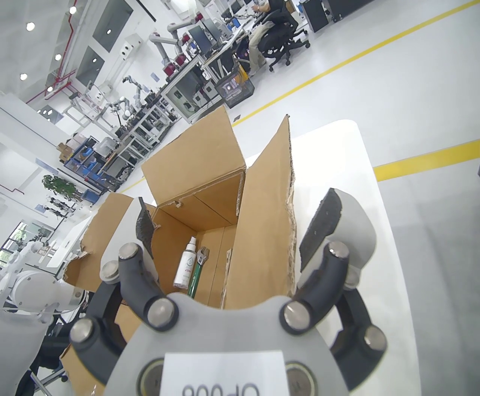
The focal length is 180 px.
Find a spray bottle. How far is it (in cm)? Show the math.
Position in the image: (185, 262)
Endpoints: (179, 288), (193, 237)
Size in the image = √((193 − 179)² + (288 − 237)²) = 53 px
Real size ≈ 13.2 cm
Depth = focal length × real size / size in the image = 180 × 13.2 / 53 = 44.8 cm
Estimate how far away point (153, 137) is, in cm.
470.3
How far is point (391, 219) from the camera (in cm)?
74.7
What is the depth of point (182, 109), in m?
3.603
